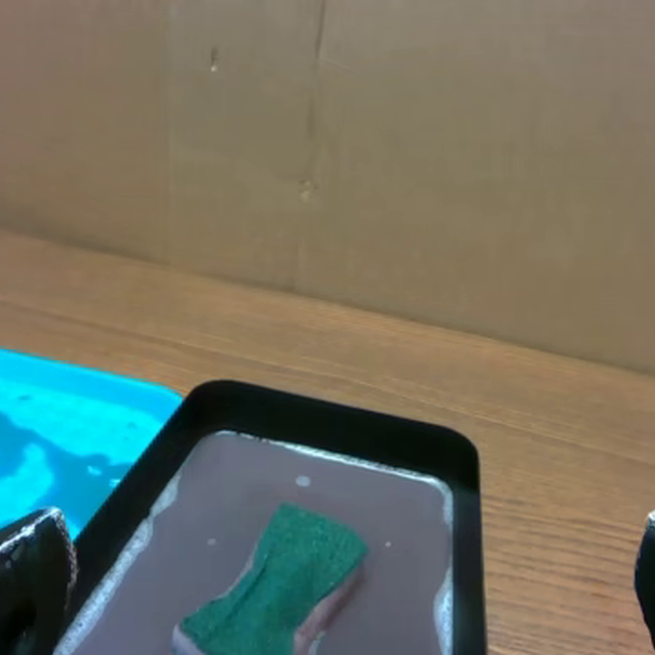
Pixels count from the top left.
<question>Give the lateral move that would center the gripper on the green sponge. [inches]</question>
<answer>1.5 left</answer>
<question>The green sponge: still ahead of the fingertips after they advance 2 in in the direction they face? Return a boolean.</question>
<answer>True</answer>
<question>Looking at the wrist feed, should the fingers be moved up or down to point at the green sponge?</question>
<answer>down</answer>
